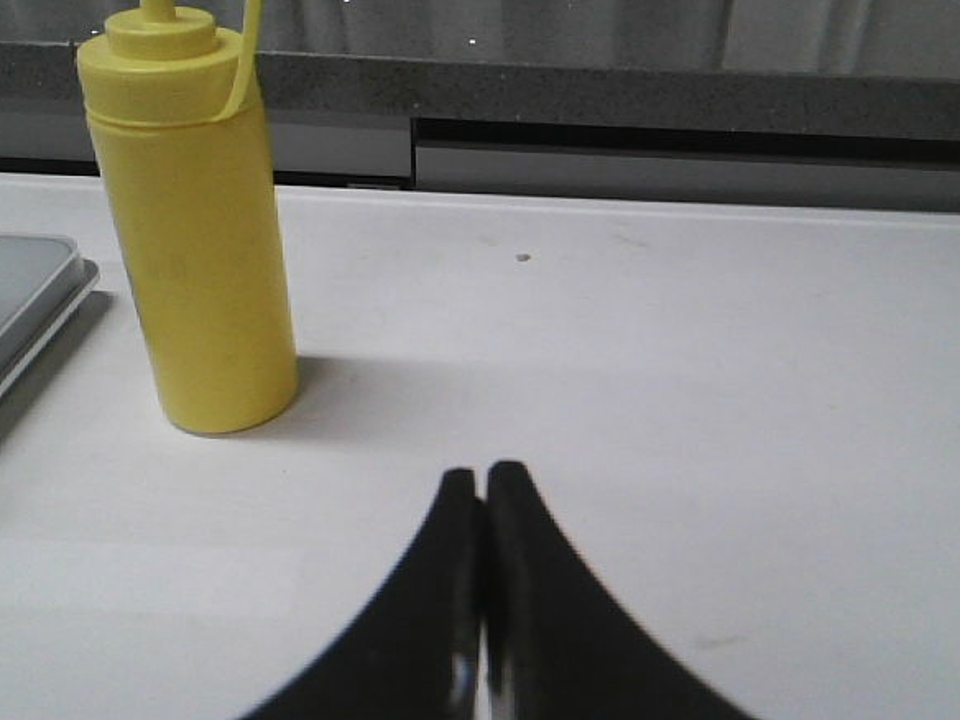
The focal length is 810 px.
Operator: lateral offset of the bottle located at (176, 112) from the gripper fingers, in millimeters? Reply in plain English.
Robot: The side-to-side move that centers the gripper on the bottle located at (176, 112) is 110 millimeters to the left.
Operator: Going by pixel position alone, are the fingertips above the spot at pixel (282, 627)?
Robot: Yes.
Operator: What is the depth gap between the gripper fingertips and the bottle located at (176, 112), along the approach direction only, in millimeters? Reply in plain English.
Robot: Projected onto the approach axis, the distance from the fingertips to the bottle located at (176, 112) comes to 187 millimeters.
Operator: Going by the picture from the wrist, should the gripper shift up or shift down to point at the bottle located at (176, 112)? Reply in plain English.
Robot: For the jaws to point directly at the bottle located at (176, 112), the camera frame direction is up.
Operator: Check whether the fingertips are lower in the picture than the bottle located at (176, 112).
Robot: Yes.
